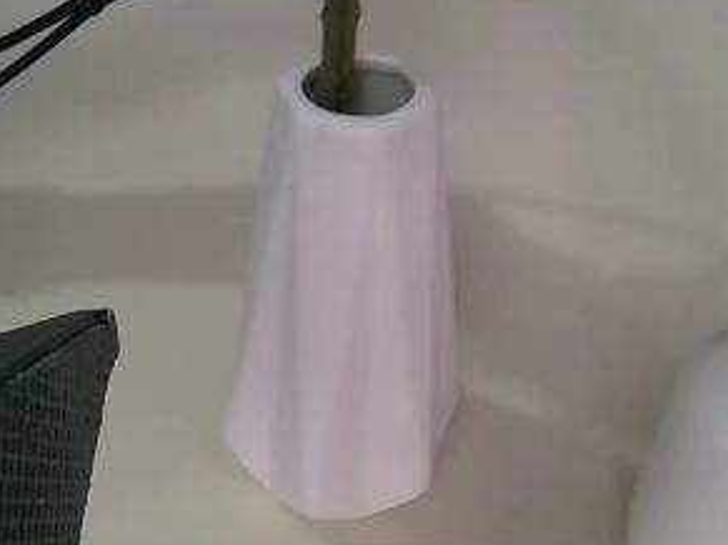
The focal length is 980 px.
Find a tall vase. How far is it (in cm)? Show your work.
Pixel: (346, 393)
Edges: (250, 276), (451, 305)
Apparent span = sqrt((451 - 250)^2 + (305 - 276)^2) = 203 px
Actual span: about 6.2 cm
Distance from the camera = focal length * actual span / apparent span = 980 * 6.2 / 203 = 29.9 cm
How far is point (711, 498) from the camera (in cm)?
29.0
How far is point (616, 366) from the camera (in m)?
0.40
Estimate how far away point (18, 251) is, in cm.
42.2
